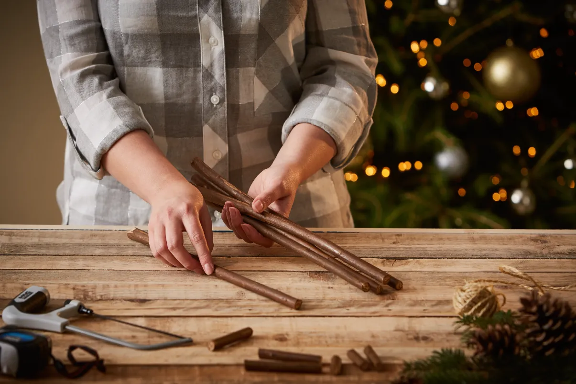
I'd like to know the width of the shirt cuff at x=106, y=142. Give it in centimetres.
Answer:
About 12.6 centimetres.
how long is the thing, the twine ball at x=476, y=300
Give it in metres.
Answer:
Maybe 0.068 metres.
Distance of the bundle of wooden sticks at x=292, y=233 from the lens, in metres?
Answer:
1.232 metres from the camera.
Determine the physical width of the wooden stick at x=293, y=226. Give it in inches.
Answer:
That'd be about 0.6 inches.
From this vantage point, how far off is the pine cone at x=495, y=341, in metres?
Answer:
Close to 0.952 metres.
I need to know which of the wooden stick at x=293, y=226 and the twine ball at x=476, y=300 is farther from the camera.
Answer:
My answer is the wooden stick.
